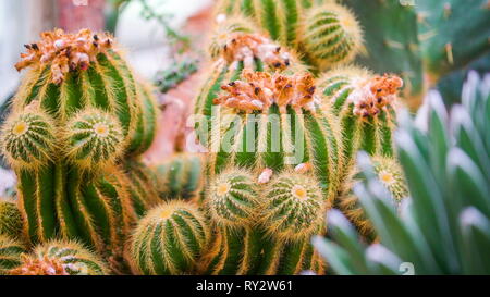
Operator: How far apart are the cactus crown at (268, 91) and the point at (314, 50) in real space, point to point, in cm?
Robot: 18.4cm
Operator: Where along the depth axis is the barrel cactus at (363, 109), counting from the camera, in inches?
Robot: 30.3in
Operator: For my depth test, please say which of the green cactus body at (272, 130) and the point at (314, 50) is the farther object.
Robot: the point at (314, 50)
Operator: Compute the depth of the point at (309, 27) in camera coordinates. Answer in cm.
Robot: 88.0cm
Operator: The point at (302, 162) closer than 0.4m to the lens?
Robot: no
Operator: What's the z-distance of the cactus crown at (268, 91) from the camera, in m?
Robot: 0.713m
